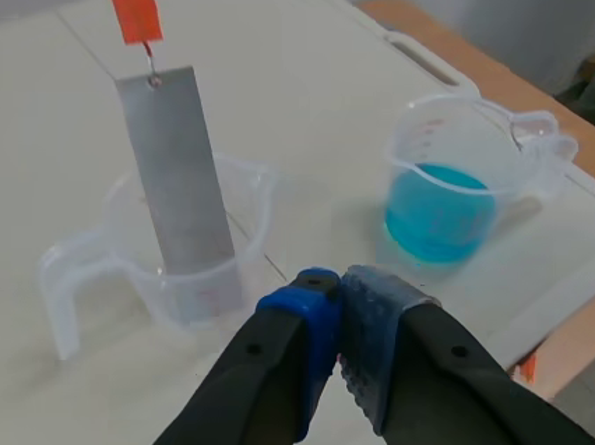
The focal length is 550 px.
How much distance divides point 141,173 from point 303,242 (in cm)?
13.4

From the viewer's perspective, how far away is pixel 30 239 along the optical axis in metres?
0.39

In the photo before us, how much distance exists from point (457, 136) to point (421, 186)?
0.08 metres

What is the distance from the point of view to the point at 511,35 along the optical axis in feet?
5.09

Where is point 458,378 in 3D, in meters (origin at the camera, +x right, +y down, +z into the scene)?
(0.025, 0.024, 0.082)

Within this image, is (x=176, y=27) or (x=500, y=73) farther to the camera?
(x=500, y=73)

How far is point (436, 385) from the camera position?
88 millimetres

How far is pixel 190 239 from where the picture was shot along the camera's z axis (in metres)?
0.33

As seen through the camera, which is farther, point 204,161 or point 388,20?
point 388,20

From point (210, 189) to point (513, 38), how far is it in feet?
4.84

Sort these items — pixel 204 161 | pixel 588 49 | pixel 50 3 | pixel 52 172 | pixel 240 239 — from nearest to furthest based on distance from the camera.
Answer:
pixel 204 161, pixel 240 239, pixel 52 172, pixel 50 3, pixel 588 49

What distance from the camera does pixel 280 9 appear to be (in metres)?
0.61

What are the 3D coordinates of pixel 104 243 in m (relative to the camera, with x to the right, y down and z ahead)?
(-0.105, 0.012, 0.297)

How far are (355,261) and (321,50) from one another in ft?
0.86

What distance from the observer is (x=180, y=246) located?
334mm

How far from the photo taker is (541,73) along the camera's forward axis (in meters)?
1.83

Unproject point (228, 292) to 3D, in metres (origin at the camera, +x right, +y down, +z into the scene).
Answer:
(-0.042, 0.042, 0.329)

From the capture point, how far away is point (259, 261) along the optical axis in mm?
389

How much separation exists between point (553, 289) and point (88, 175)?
36.0cm

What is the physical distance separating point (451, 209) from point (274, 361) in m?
0.28

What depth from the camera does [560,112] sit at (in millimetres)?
902

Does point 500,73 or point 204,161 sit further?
point 500,73

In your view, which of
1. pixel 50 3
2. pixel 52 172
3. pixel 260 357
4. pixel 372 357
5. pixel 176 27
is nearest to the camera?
pixel 260 357
